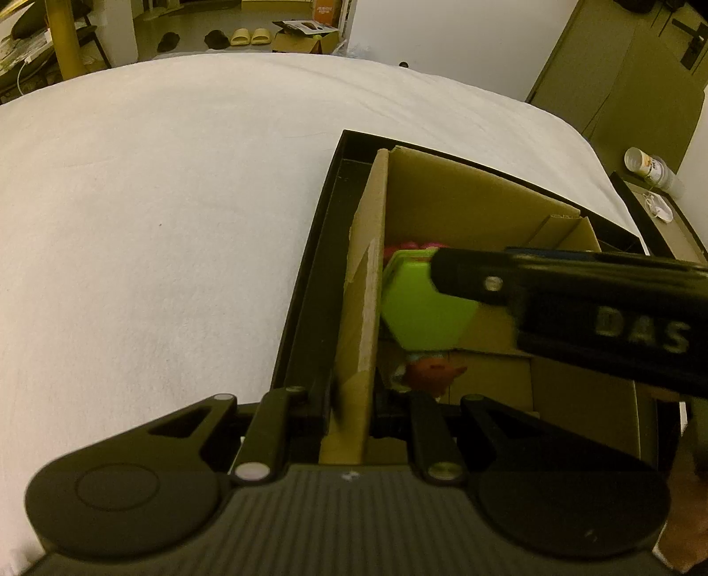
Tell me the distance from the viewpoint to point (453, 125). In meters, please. 0.388 meters
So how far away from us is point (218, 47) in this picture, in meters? 1.311 meters
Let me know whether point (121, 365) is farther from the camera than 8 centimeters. Yes
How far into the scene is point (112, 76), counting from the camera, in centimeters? 36.5 centimeters
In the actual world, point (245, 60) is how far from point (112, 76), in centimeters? 25.3 centimeters
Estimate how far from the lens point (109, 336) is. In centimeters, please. 19.8 centimeters
